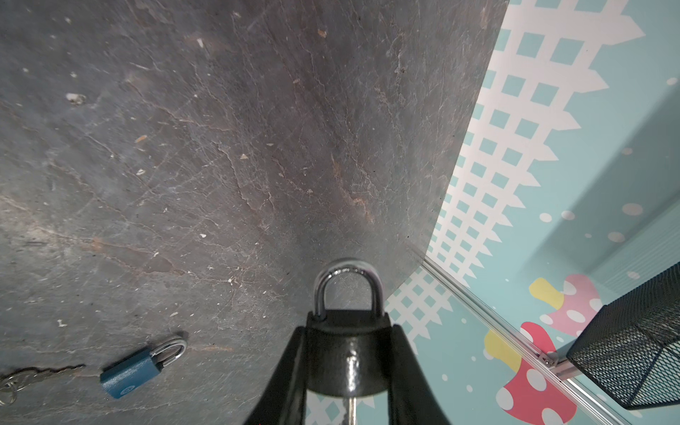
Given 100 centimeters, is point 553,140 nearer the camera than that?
yes
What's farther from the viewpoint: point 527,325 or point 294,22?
Point 527,325, by depth.
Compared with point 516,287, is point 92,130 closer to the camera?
yes
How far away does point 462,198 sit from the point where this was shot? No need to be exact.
63 centimeters, roughly.
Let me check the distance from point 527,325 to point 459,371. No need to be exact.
Close to 23 centimeters.
